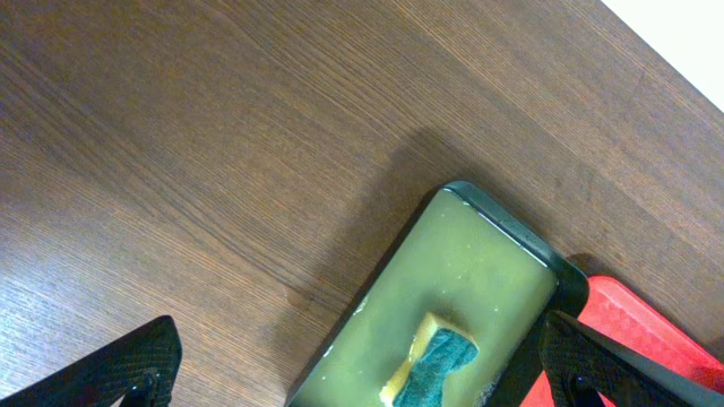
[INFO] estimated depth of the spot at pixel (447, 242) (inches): 13.8
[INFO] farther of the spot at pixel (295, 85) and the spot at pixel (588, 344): spot at pixel (295, 85)
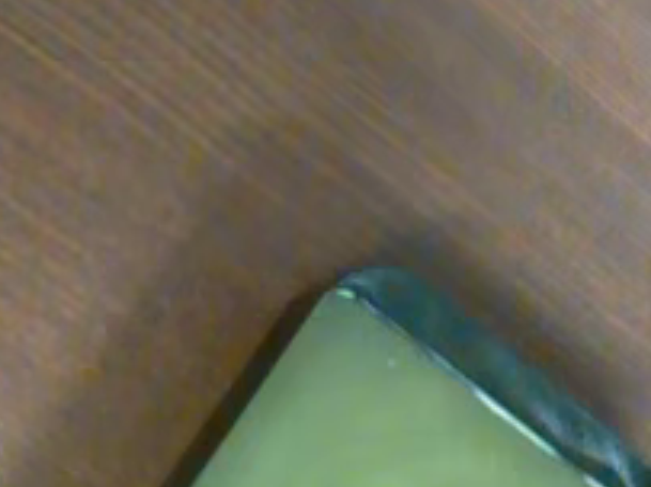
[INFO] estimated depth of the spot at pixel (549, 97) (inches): 15.5
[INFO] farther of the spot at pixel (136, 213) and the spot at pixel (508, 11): spot at pixel (508, 11)
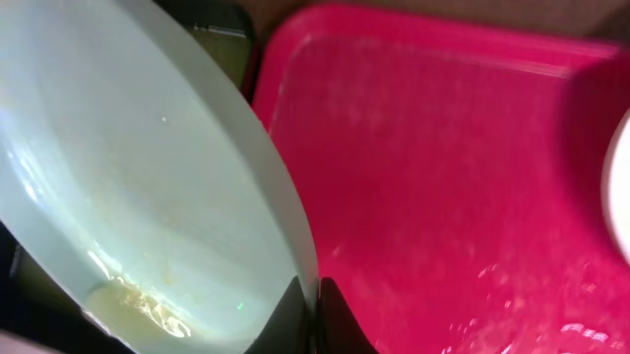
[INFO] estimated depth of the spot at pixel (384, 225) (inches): 9.2
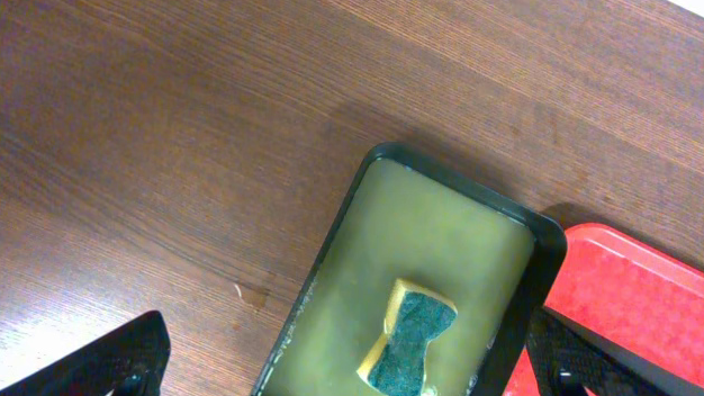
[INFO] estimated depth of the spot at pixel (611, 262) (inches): 13.5
